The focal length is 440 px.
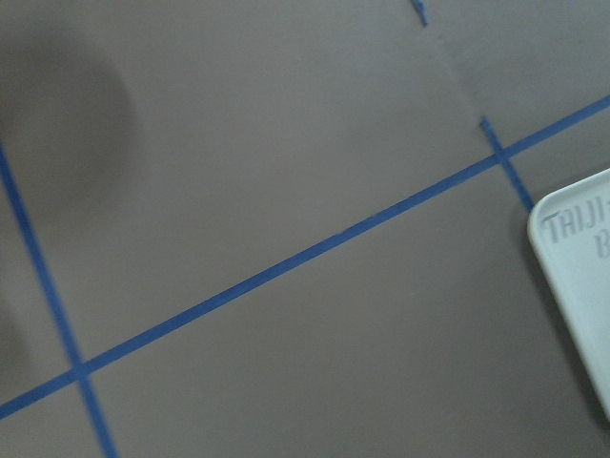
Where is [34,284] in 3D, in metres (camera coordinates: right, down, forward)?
(-0.223, 0.044, 0.365)

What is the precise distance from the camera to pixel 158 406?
355 mm

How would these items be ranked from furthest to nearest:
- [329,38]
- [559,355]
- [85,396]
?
[329,38] > [559,355] > [85,396]

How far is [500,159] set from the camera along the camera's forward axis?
16.20 inches

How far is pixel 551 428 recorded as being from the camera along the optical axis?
37.4 cm

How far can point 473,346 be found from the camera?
38.1 cm

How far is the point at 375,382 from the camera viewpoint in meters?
0.370

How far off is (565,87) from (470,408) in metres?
0.315

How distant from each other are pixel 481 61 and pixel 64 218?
407mm

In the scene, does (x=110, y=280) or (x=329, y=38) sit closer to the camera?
(x=110, y=280)

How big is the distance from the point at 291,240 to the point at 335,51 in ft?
0.610

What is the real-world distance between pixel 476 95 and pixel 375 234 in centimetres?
16.8

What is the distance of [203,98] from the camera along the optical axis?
402 mm

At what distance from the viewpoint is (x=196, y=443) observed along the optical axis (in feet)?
1.157

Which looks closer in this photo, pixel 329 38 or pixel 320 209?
pixel 320 209

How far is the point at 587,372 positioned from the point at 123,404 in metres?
0.392

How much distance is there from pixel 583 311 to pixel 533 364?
0.219ft

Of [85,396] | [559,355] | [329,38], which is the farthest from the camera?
[329,38]

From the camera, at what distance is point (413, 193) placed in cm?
40.1

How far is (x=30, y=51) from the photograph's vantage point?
1.307ft

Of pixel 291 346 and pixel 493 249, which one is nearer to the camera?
pixel 291 346

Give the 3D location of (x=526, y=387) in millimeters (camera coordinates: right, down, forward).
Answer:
(189, 134, 378)

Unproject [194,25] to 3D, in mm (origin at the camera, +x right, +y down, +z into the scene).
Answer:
(-103, -192, 413)
